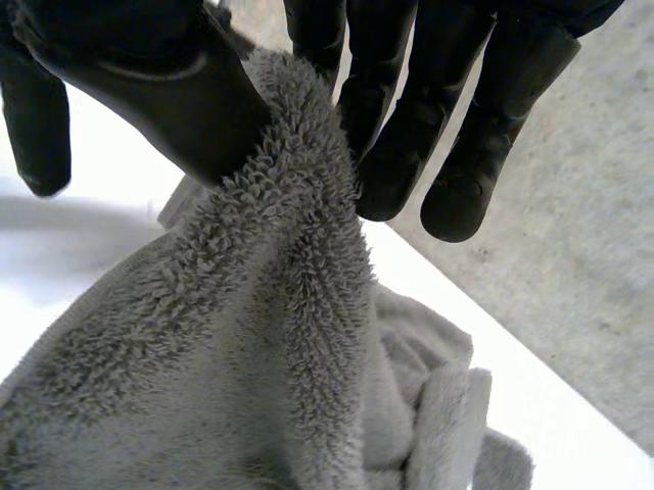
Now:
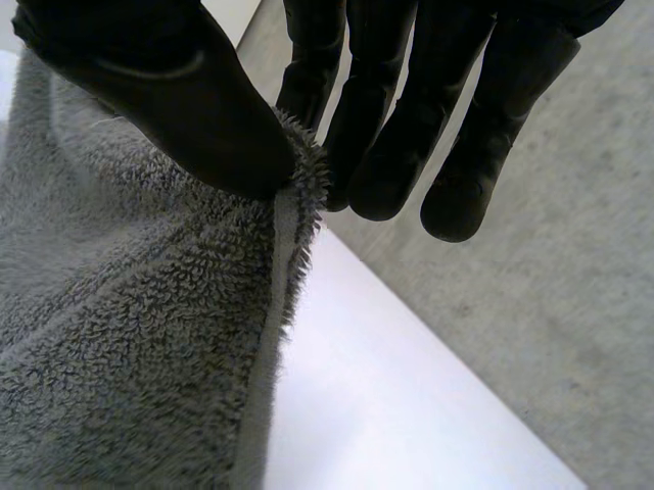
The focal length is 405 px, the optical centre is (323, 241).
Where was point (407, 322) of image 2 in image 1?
[424, 270]
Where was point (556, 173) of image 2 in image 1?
[583, 99]
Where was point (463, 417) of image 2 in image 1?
[490, 362]
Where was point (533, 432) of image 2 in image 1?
[560, 376]
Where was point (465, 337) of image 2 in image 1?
[485, 283]
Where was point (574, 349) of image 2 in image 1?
[604, 288]
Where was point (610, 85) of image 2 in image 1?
out of view
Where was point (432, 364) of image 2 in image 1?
[454, 312]
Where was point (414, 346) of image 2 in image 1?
[434, 294]
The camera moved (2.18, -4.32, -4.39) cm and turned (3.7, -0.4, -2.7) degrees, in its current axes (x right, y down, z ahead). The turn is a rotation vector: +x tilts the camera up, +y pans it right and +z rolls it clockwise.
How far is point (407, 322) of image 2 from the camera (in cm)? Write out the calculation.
Same point in image 1: (424, 270)
Lens distortion: small
Corrected for the turn = (424, 270) rotated by (-3.7, 0.4, 2.7) degrees = (426, 301)
Parallax in y = 301 − 322 = -21 px
Pixels from centre = 301 − 241 = 60 px
Depth = (focal length × move down − pixels from centre × move ahead) ÷ parallax = (405 × (-4.32) − 60 × (-4.39)) ÷ (-21) = (-1749.6 − (-263.4)) ÷ (-21) = -1486.2 ÷ (-21) = 70.8 cm
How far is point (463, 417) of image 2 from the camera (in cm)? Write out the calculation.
Same point in image 1: (490, 362)
Lens distortion: small
Corrected for the turn = (490, 362) rotated by (-3.7, 0.4, 2.7) degrees = (490, 400)
Parallax in x = 490 − 463 = 27 px
Pixels from centre = 490 − 323 = 167 px
Depth = (focal length × move right − pixels from centre × move ahead) ÷ parallax = (405 × 2.18 − 167 × (-4.39)) ÷ 27 = (882.9 − (-733.13)) ÷ 27 = 1616.03 ÷ 27 = 59.9 cm
